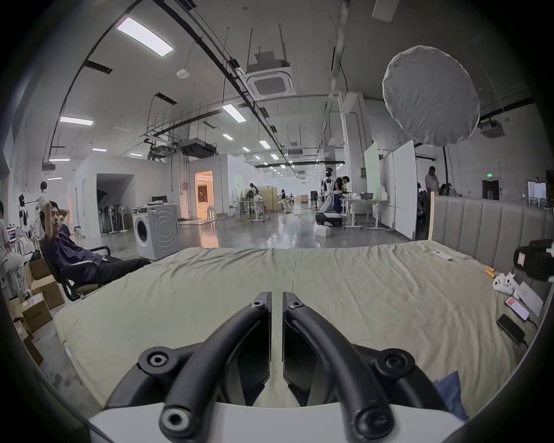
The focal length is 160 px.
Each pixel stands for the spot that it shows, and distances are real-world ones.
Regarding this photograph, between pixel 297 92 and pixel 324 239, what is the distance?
18.420 feet

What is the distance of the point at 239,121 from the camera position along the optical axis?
14.942 ft

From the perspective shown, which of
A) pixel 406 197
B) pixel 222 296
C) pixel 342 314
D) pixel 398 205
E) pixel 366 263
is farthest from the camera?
pixel 398 205

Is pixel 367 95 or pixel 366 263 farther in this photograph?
pixel 367 95

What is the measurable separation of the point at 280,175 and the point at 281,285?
733.1cm

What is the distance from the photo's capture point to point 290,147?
25.739 feet

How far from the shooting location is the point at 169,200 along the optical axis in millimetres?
6712

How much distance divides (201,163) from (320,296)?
8110 millimetres

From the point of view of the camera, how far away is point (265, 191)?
731.0 centimetres

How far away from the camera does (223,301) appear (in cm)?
51.6

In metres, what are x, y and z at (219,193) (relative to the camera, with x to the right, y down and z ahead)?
(-2.623, -1.286, 7.079)

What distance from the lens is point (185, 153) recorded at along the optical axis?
19.943ft

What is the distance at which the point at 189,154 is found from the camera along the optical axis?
6249 millimetres

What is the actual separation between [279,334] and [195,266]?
0.651 m

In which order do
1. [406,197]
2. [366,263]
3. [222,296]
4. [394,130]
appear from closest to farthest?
[222,296] → [366,263] → [406,197] → [394,130]

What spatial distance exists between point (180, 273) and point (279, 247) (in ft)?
7.236

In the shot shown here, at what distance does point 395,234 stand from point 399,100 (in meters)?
2.898

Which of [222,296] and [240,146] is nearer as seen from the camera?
[222,296]

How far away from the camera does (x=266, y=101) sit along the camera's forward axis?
5.655 metres

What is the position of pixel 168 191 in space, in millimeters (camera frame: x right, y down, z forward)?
(-5173, -1452, 6672)

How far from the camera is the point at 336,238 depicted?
9.960ft

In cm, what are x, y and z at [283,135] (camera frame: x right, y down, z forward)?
(32.5, -445.5, 767.0)
